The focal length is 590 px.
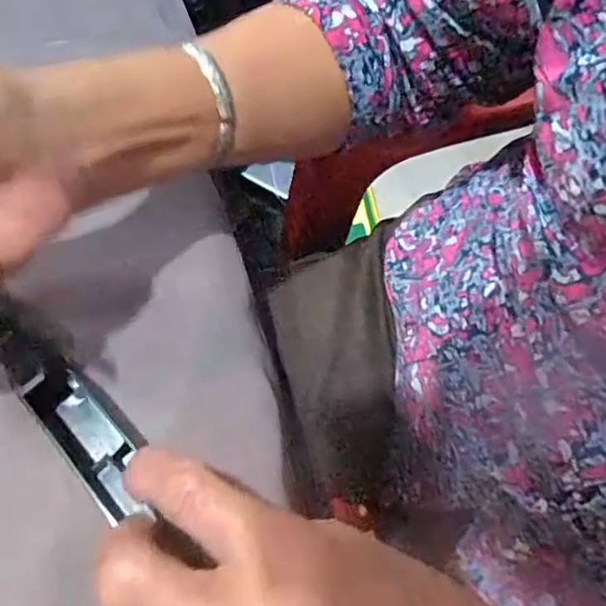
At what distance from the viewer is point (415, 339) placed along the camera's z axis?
1.163 ft

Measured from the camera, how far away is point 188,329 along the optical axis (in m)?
0.29

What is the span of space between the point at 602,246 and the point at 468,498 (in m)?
0.14

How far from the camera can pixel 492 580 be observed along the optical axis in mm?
306

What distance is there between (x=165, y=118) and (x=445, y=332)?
190 millimetres

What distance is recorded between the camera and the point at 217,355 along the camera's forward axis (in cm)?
28.8

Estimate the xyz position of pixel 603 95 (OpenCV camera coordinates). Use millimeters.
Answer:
(106, -75, 218)

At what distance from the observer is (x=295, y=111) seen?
0.919 feet

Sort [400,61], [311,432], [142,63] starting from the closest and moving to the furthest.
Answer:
[142,63], [400,61], [311,432]

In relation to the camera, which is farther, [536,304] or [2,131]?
[536,304]

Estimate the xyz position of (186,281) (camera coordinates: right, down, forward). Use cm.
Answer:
(-6.0, -1.1, 29.4)

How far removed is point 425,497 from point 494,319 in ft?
0.34

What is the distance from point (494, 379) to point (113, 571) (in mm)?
194

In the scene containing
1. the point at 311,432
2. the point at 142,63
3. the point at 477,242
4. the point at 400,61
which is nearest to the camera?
the point at 142,63

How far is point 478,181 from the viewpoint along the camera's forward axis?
14.56 inches

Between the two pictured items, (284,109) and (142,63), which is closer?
(142,63)

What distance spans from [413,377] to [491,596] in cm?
10.6

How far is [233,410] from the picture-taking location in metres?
0.28

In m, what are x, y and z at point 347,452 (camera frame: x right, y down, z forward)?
(0.023, 0.086, 0.369)

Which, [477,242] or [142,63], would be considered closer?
[142,63]

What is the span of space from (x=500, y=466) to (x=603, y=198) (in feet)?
0.44

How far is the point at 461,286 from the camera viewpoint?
1.091ft

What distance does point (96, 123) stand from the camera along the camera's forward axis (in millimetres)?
200
